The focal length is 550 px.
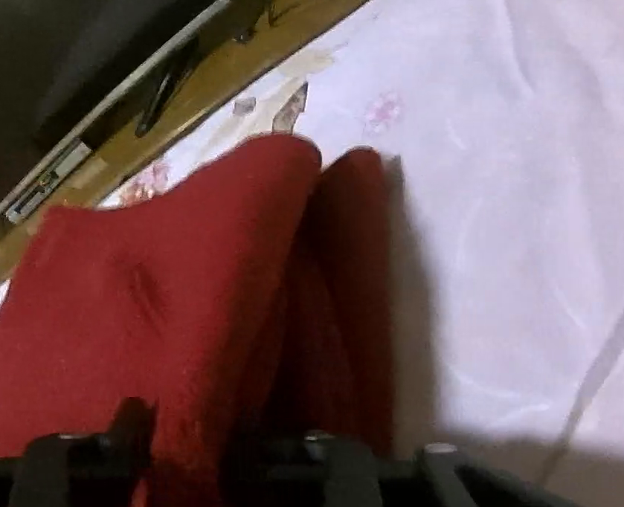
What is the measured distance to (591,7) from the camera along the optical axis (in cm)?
19.5

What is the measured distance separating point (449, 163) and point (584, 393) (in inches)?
4.13

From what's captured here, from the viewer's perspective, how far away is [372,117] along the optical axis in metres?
0.25

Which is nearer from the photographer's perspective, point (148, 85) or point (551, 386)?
point (551, 386)

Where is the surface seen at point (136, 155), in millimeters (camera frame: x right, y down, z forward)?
(-254, -146, 778)

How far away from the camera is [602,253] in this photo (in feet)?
0.46

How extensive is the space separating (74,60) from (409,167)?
0.78 m

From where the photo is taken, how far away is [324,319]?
0.17 m

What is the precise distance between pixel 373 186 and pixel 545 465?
0.12 meters

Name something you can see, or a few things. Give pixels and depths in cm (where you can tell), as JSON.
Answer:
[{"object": "red garment", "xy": [152, 298]}, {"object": "bedsheet", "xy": [584, 149], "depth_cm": 16.3}]

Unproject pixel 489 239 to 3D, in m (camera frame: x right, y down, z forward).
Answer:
(0.056, -0.005, 0.168)

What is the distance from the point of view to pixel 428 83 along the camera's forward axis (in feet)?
0.79

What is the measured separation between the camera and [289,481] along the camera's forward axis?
9.3 centimetres

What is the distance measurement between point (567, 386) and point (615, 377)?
0.042 feet

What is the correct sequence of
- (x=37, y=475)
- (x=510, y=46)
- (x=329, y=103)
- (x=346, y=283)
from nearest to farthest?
(x=37, y=475) → (x=346, y=283) → (x=510, y=46) → (x=329, y=103)

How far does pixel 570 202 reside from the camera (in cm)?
15.6

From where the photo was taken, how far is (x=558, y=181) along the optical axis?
16.3cm

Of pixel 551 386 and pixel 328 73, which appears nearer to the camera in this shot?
pixel 551 386
